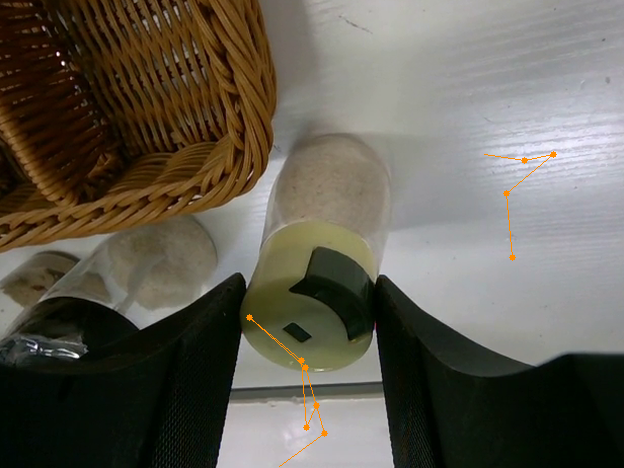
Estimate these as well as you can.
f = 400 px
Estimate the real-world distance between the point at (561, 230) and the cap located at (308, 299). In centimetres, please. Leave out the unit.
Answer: 16.5
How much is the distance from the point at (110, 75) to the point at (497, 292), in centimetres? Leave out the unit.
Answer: 24.7
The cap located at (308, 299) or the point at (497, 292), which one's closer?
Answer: cap located at (308, 299)
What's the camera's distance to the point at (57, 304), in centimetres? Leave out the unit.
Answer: 17.3
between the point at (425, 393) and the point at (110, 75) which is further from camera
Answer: point at (110, 75)
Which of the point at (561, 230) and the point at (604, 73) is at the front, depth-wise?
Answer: point at (604, 73)
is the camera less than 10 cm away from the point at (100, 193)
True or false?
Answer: false
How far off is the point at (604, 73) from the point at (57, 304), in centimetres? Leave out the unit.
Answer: 26.0
